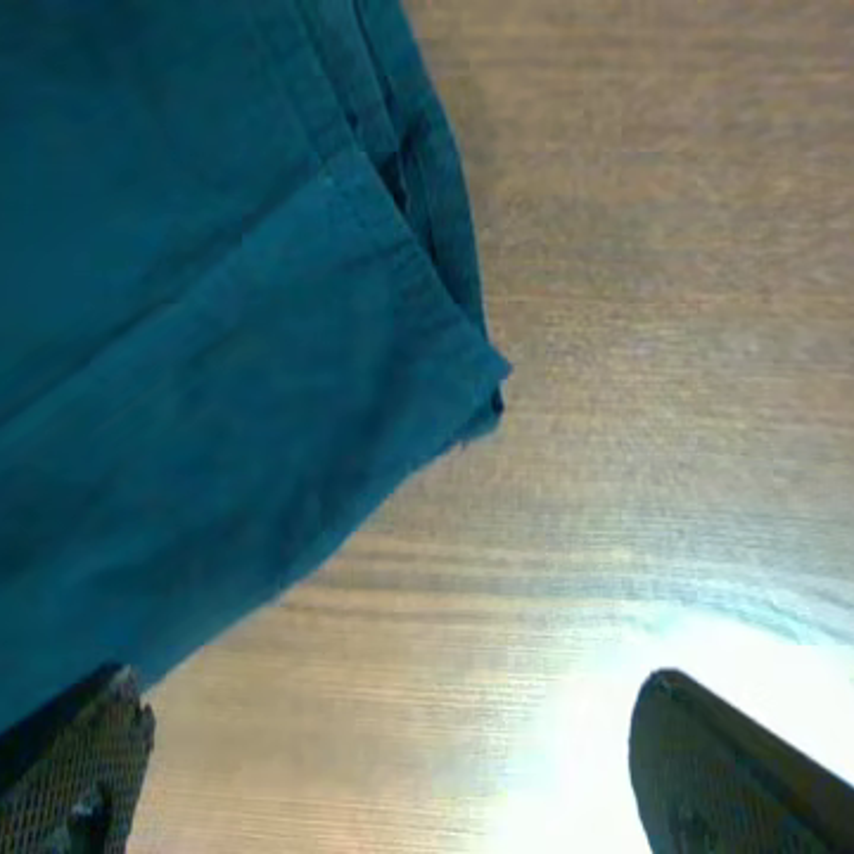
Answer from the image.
Along the gripper's pointing direction, the garment @ [65, 352] lies ahead of the fingertips by 17 centimeters.
